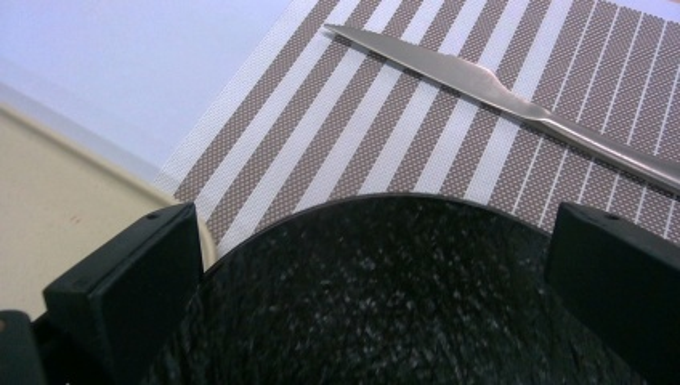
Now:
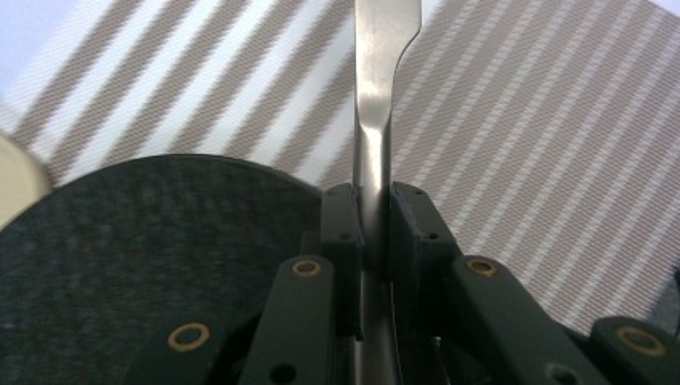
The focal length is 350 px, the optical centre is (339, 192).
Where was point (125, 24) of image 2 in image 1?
[272, 96]
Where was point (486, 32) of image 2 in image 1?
[597, 75]
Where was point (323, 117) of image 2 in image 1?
[472, 158]
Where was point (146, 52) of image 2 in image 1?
[294, 117]
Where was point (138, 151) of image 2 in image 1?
[297, 205]
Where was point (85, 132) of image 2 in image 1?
[242, 192]
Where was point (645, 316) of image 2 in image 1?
out of view
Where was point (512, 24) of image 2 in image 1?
[617, 67]
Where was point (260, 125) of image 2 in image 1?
[414, 171]
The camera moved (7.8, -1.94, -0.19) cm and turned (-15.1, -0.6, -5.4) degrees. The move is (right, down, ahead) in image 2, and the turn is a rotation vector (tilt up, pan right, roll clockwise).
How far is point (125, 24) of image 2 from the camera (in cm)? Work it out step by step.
In image 1: (272, 96)
Lens distortion: small
Without the rotation = (272, 96) rotated by (15.1, 0.6, 5.4) degrees = (283, -20)
Disparity in x = 283 - 125 = 158 px
Pixels from centre = 283 - 339 = -56 px
Depth = (focal length × move right - pixels from centre × move ahead) / disparity = (350 × 7.8 - (-56) × (-0.19)) / 158 = (2730 - 10.64) / 158 = 2719.36 / 158 = 17.2 cm
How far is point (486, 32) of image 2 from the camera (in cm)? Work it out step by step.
In image 1: (597, 75)
Lens distortion: small
Without the rotation = (597, 75) rotated by (15.1, 0.6, 5.4) degrees = (652, -11)
Disparity in x = 652 - 486 = 166 px
Pixels from centre = 652 - 339 = 313 px
Depth = (focal length × move right - pixels from centre × move ahead) / disparity = (350 × 7.8 - 313 × (-0.19)) / 166 = (2730 - (-59.47)) / 166 = 2789.47 / 166 = 16.8 cm
